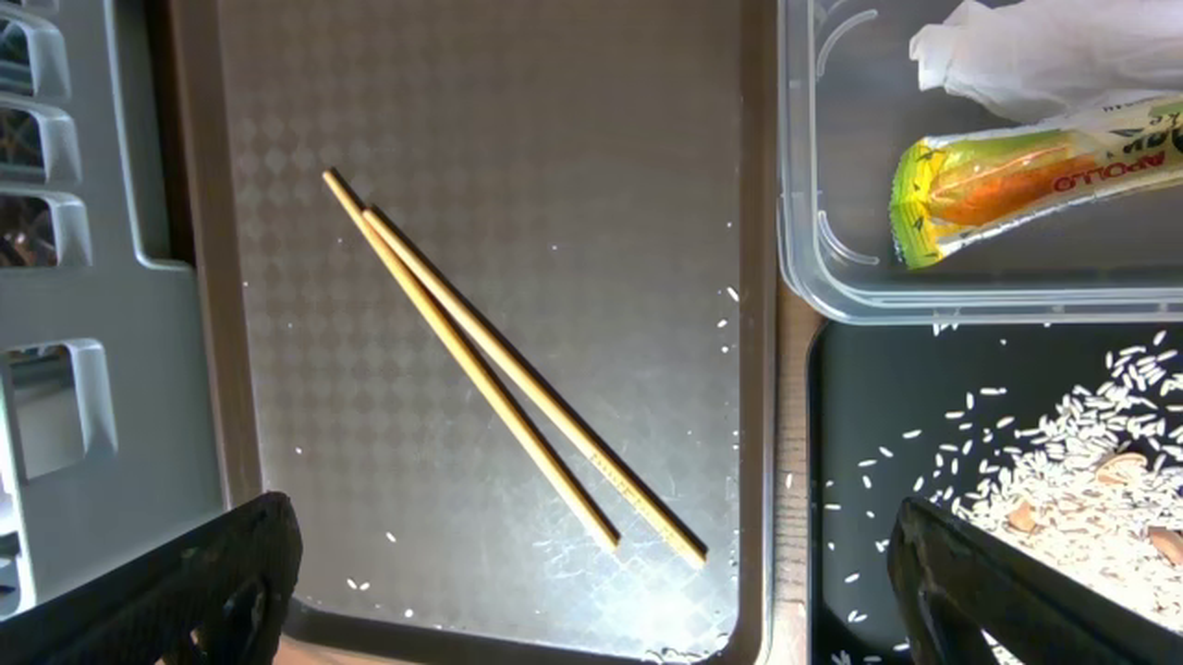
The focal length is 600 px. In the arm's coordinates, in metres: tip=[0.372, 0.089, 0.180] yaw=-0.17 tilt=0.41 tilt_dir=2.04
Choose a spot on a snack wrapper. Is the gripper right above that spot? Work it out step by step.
Snack wrapper: at (984, 181)
Spot straight below the gripper: (691, 367)
Gap right in the image ≈ 0.106 m
Gap up in the image ≈ 0.077 m
Image right, in the arm's axes = (cos(yaw), sin(yaw)) = (cos(-0.17), sin(-0.17)) = (0.986, -0.169)
Image up, in the arm's axes = (-sin(yaw), cos(yaw)) = (0.169, 0.986)
Move = gap right × image right + gap up × image up = 0.106 × (0.986, -0.169) + 0.077 × (0.169, 0.986) = (0.118, 0.058) m
New position = tip + move = (0.372, 0.089) + (0.118, 0.058) = (0.490, 0.147) m
Distance to move = √(0.118² + 0.058²) = 0.131 m
Lined up (within 0.02 m)? 0.131 ≥ 0.02, so no
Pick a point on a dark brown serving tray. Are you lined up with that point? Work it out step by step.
Dark brown serving tray: at (536, 122)
Spot straight below the gripper: (691, 367)
Gap right in the image ≈ -0.074 m
Gap up in the image ≈ 0.112 m
Image right, in the arm's axes = (cos(yaw), sin(yaw)) = (cos(-0.17), sin(-0.17)) = (0.986, -0.169)
Image up, in the arm's axes = (-sin(yaw), cos(yaw)) = (0.169, 0.986)
Move = gap right × image right + gap up × image up = -0.074 × (0.986, -0.169) + 0.112 × (0.169, 0.986) = (-0.054, 0.123) m
New position = tip + move = (0.372, 0.089) + (-0.054, 0.123) = (0.318, 0.212) m
Distance to move = √((-0.054)² + 0.123²) = 0.134 m
Lined up (within 0.02 m)? 0.134 ≥ 0.02, so no
